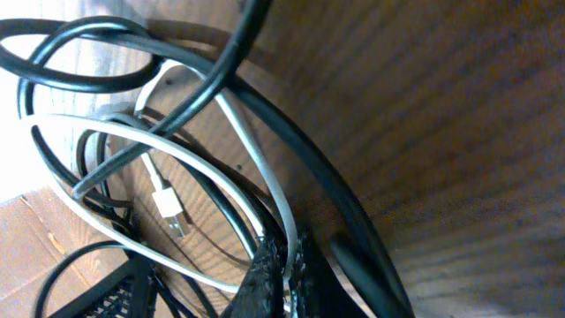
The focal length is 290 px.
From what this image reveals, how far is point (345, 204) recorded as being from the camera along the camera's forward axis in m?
0.072

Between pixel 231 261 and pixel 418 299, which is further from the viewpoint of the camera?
pixel 231 261

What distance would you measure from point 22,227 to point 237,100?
38.05 inches

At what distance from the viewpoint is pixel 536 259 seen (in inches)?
2.21

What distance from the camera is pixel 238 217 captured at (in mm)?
114

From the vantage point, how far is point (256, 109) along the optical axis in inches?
3.01

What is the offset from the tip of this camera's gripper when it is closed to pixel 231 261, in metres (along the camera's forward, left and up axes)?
(0.047, 0.024, -0.016)

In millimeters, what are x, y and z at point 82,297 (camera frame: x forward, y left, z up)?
(182, 127, -90)

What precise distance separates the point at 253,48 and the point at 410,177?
5.1cm

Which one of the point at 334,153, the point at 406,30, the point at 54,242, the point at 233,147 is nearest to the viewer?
the point at 406,30

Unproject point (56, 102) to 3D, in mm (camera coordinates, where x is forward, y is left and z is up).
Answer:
(197, 155, 39)

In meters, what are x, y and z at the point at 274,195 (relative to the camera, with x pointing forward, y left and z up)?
(0.086, 0.002, -0.011)

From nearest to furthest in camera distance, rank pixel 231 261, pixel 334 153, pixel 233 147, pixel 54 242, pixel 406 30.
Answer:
pixel 406 30, pixel 334 153, pixel 233 147, pixel 231 261, pixel 54 242

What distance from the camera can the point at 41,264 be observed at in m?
0.735

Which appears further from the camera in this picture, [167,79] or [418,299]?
[167,79]

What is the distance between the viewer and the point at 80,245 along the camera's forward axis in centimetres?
47.6

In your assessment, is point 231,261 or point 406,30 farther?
point 231,261

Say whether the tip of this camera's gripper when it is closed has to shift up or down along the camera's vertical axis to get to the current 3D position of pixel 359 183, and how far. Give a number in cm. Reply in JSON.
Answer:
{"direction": "up", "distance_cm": 2.8}

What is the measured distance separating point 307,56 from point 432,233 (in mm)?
51

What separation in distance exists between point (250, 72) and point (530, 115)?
0.062 metres

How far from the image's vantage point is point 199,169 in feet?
0.335

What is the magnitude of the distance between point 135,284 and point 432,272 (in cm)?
19.8

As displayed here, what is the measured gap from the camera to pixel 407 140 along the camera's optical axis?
62 mm

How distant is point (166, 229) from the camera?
0.589ft

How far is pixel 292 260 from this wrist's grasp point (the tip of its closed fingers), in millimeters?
10

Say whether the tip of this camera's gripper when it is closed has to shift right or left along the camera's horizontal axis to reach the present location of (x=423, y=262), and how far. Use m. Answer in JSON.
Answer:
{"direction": "right", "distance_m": 0.037}

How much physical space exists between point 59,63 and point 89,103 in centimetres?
3.0
